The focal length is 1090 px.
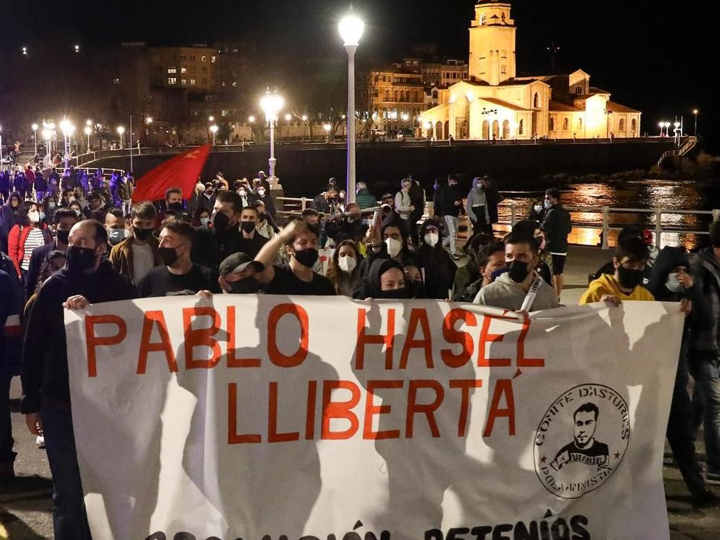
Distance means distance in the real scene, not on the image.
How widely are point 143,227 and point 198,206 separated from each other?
1040 centimetres

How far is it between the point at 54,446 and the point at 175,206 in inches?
315

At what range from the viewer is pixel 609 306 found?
6180mm

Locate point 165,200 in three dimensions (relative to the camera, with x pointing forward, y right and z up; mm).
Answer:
(14022, -2533, 903)

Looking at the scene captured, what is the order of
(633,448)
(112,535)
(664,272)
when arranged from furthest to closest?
1. (664,272)
2. (633,448)
3. (112,535)

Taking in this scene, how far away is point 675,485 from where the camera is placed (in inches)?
299

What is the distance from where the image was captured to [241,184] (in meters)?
22.2

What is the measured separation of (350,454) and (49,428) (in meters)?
1.51

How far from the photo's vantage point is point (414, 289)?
748 centimetres

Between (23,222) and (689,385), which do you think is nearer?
(689,385)

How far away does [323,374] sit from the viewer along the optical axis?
559 centimetres

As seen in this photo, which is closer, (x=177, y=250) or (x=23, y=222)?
(x=177, y=250)

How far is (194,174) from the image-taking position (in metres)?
12.3

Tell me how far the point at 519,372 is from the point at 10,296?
311 centimetres

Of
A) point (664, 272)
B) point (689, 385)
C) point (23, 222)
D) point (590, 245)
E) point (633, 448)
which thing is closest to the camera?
point (633, 448)

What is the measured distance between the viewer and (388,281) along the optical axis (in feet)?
21.1

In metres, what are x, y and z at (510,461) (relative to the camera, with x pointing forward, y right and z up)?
(5.84, 0.78, -1.00)

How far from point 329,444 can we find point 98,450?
117cm

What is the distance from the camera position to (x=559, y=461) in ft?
19.5

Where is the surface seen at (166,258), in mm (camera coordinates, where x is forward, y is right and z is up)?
(6977, -1250, 76)

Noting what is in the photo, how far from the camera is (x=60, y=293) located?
5346mm

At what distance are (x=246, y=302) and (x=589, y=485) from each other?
2.11 m

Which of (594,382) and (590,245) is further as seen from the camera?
(590,245)
